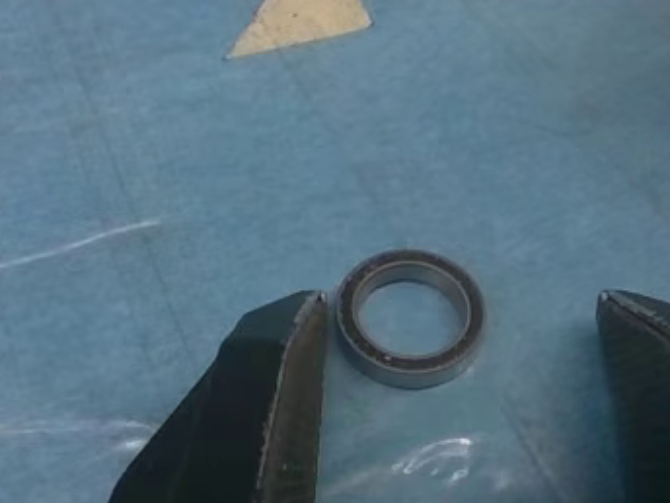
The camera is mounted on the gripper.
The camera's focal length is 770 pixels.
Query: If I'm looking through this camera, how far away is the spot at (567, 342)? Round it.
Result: 4 inches
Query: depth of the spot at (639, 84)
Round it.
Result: 6 inches
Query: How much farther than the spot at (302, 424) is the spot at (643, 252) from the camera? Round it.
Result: 1 inch
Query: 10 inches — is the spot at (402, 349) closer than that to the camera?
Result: yes
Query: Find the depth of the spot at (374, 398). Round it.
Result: 4 inches
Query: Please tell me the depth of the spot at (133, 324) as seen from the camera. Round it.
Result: 4 inches
